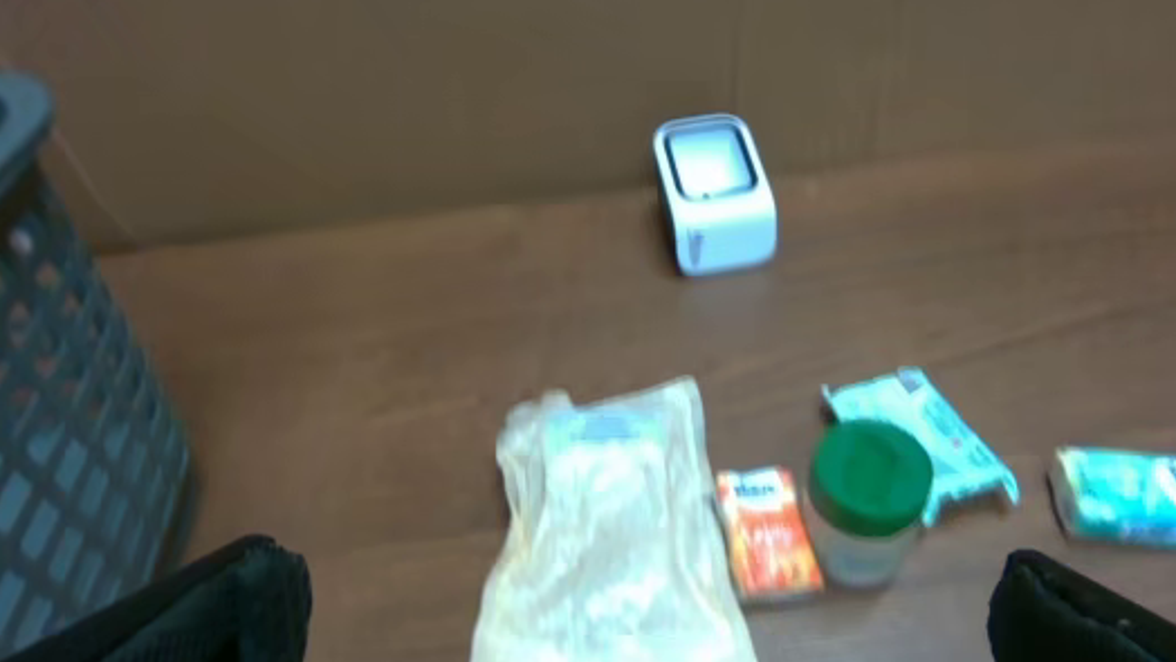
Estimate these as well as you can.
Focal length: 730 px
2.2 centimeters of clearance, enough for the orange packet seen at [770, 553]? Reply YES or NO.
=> NO
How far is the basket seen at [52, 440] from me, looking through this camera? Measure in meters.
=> ~0.352 meters
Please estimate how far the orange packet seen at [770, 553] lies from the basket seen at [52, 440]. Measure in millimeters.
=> ~380 millimeters
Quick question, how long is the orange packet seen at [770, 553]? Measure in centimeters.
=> ~7.8 centimeters
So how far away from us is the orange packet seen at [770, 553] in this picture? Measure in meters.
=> ~0.429 meters
